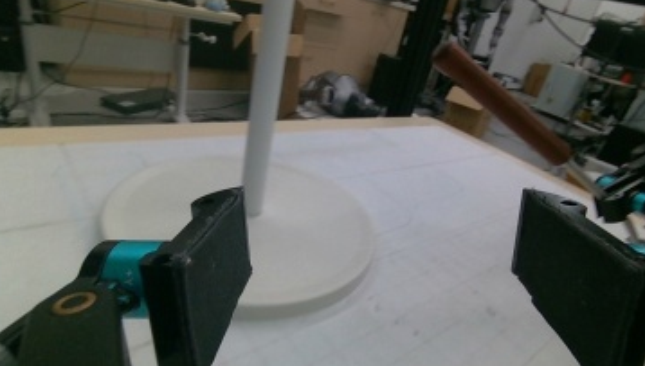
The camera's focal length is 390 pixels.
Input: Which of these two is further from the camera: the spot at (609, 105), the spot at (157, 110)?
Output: The spot at (609, 105) is further away.
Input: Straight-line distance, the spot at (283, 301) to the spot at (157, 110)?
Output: roughly 86.7 inches
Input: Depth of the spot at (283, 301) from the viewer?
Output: Close to 9.5 inches.
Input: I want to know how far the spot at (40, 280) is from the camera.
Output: About 9.2 inches from the camera.
